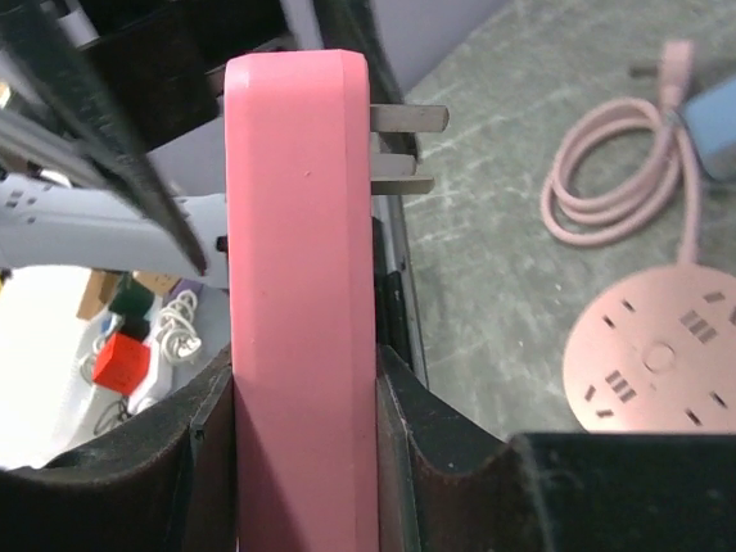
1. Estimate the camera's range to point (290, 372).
Somewhere near 11.2 centimeters.
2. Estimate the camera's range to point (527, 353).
Somewhere near 37.1 centimeters.
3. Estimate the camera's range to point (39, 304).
Somewhere near 238.7 centimeters.
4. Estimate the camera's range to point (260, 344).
Somewhere near 11.2 centimeters.
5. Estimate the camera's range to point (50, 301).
Somewhere near 235.8 centimeters.
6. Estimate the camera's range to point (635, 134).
Somewhere near 38.7 centimeters.
